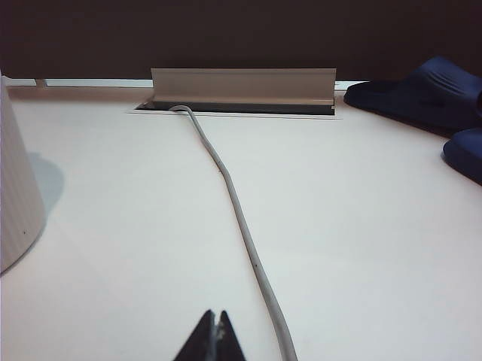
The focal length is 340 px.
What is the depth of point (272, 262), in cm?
30.3
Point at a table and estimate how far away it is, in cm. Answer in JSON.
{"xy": [361, 249], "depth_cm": 31.3}
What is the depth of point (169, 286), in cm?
28.6
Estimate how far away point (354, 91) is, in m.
0.63
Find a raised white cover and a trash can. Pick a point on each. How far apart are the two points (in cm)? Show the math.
Raised white cover: pixel (242, 86), depth ≈ 68.7 cm
Trash can: pixel (15, 204), depth ≈ 30.0 cm
Difference across the image ≈ 28.7 cm
Depth difference = 68.7 − 30.0 = 38.7 cm
Straight-line distance = √(difference across the image² + depth difference²) = √(28.7² + 38.7²) = 48.2 cm
